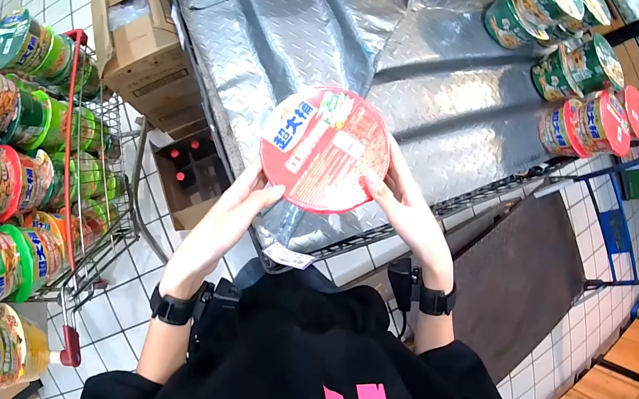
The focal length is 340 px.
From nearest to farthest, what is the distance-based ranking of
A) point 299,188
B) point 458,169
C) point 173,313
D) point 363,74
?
point 173,313
point 299,188
point 363,74
point 458,169

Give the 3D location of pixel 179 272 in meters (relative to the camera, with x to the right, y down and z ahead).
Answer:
(-0.136, 0.068, 0.299)

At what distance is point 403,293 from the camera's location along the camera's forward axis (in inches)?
16.11

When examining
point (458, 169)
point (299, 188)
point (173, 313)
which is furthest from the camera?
point (458, 169)

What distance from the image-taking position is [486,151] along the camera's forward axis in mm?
683

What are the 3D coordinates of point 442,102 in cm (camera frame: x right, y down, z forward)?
(24.5, -19.8, 62.2)

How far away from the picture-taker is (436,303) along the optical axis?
0.362 metres

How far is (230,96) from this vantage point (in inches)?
23.61

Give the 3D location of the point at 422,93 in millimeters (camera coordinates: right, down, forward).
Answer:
(201, -211, 615)

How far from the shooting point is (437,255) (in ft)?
1.170

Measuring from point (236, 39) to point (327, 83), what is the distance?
0.705ft

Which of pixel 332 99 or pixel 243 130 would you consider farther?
pixel 243 130

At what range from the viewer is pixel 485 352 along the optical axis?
4.544 ft

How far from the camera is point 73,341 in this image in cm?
43.4

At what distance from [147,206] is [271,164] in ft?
4.201

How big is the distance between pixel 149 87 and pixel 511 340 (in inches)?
72.40

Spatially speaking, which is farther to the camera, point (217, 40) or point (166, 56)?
point (166, 56)

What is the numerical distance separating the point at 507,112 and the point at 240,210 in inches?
26.93

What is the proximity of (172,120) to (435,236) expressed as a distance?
105.1 cm

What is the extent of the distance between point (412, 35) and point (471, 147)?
0.271 m

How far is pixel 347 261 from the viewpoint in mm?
1533

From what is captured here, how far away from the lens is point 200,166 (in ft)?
4.273

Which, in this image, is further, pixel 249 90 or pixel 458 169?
pixel 458 169
